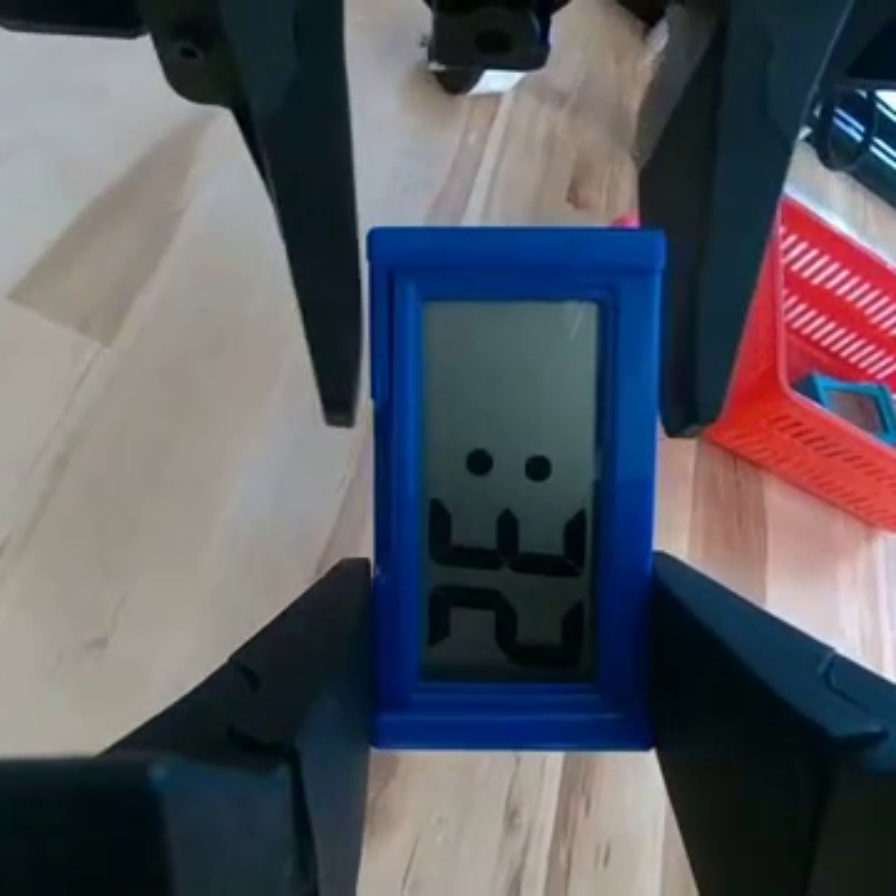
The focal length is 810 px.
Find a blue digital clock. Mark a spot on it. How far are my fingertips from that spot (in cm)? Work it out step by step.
Where the fingertips would meet: at (523, 586), depth ≈ 10.9 cm
Blue digital clock: at (511, 309), depth ≈ 9.5 cm
Forward = object depth − fingertip depth = 9.5 − 10.9 = -1.4 cm
Right of the fingertips ≈ -0.3 cm
Down from the fingertips ≈ -3.5 cm
Straight-line distance = √(forward² + right² + down²) = √((-1.4)² + (-0.3)² + (-3.5)²) = 3.8 cm
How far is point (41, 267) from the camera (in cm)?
24.3
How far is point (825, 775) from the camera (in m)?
0.060
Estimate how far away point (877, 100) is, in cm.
52.6
